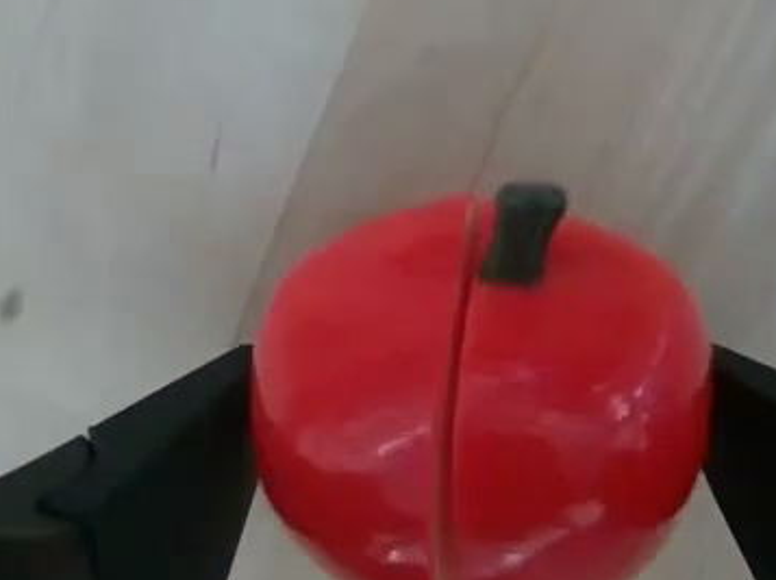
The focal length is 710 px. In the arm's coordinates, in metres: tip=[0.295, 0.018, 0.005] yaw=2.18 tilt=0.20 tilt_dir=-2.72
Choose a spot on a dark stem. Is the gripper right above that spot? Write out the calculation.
Dark stem: at (527, 233)
Going straight down, the gripper lands at: (483, 381)
Gap right in the picture ≈ 0.001 m
Gap up in the picture ≈ 0.026 m
Picture right, in the arm's axes = (cos(yaw), sin(yaw)) = (cos(2.18), sin(2.18)) = (-0.572, 0.820)
Picture up, in the arm's axes = (-sin(yaw), cos(yaw)) = (-0.820, -0.572)
Move = gap right × picture right + gap up × picture up = 0.001 × (-0.572, 0.820) + 0.026 × (-0.820, -0.572) = (-0.022, -0.014) m
Target = tip + move = (0.295, 0.018) + (-0.022, -0.014) = (0.273, 0.004) m
Distance to move = √((-0.022)² + (-0.014)²) = 0.026 m
Lined up (within 0.02 m)? 0.026 ≥ 0.02, so no
